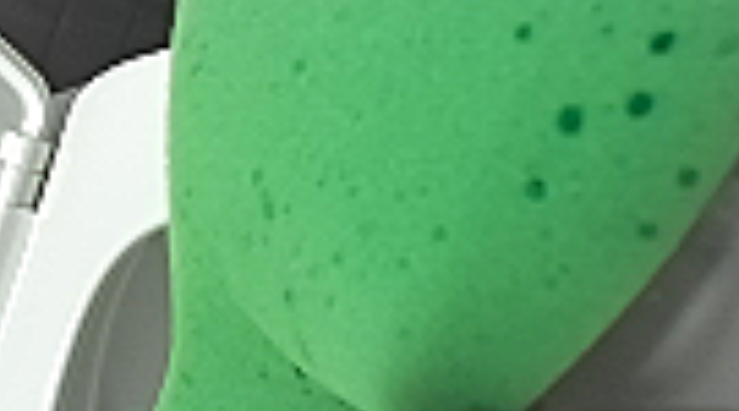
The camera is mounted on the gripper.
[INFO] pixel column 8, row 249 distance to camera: 27.4cm
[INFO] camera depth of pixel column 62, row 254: 26.8cm
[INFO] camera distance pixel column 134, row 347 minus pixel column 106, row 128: 4.5cm
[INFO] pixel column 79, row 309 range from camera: 26.1cm
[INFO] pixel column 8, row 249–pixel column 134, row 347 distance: 9.9cm
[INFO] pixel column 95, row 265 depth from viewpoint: 25.8cm
